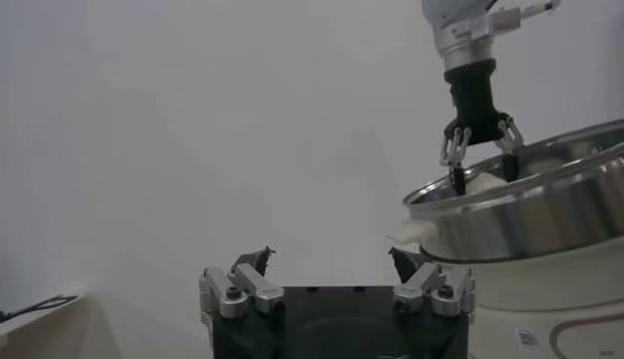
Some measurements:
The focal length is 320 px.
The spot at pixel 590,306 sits 29 cm from the camera.
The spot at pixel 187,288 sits 69 cm from the camera.
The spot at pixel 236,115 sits 70 cm from the camera.
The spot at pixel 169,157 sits 69 cm from the camera.
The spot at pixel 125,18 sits 67 cm from the camera.
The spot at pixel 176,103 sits 69 cm from the camera.
